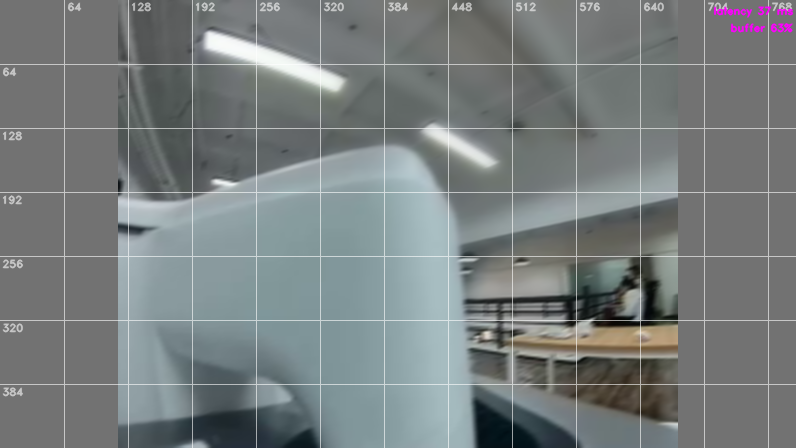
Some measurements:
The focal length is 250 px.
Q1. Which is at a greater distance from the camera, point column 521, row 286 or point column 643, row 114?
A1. Point column 521, row 286

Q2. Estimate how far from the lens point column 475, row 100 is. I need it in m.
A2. 3.04 metres

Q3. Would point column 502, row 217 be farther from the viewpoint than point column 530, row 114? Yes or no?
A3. Yes

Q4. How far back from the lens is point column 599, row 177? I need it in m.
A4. 2.88 metres

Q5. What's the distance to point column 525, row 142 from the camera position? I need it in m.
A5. 3.62 metres

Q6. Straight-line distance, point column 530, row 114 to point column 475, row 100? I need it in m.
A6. 0.76 metres

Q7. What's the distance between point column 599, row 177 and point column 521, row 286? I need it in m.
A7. 2.67 metres

